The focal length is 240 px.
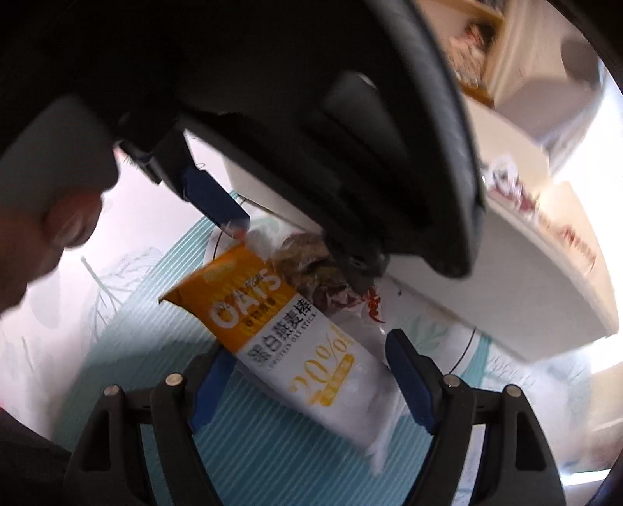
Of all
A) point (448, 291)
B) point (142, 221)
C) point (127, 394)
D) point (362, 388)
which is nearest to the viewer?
point (127, 394)

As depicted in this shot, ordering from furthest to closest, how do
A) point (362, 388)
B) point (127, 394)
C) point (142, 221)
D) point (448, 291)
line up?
1. point (142, 221)
2. point (448, 291)
3. point (362, 388)
4. point (127, 394)

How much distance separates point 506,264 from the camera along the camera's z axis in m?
0.09

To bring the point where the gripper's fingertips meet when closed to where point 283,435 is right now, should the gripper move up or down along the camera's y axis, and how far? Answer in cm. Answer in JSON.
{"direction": "down", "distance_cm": 4.7}

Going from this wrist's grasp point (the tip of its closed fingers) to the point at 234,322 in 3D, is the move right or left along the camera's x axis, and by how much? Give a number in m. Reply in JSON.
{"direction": "left", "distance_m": 0.035}

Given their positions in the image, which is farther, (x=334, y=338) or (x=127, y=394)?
(x=334, y=338)

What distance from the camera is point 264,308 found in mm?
105

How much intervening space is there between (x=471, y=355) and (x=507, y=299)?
0.04m

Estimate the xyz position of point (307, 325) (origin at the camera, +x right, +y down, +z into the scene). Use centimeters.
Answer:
(-0.2, 2.7, 10.8)

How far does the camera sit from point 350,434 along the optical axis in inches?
3.44

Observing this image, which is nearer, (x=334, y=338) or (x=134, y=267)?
(x=334, y=338)

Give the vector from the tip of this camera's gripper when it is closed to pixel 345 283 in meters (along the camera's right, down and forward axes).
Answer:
(0.018, -0.028, 0.004)

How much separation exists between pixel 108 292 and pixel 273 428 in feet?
0.48

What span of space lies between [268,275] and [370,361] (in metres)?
0.07

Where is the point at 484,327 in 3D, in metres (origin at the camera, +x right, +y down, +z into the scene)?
(0.118, 0.041, 0.129)

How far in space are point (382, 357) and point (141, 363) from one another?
14.1 centimetres

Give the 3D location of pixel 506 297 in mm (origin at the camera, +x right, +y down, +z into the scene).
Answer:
(111, 17, 102)

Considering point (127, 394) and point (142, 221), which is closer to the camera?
point (127, 394)

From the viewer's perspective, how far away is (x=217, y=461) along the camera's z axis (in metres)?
0.08

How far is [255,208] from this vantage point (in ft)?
0.56

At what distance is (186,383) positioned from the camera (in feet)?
0.23

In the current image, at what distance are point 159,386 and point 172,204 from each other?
15.8cm

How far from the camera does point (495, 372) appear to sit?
116 millimetres

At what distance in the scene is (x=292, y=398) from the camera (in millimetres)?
88

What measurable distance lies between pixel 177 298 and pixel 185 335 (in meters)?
0.04

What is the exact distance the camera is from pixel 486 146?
0.21 metres

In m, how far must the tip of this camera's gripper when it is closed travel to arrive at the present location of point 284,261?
0.04
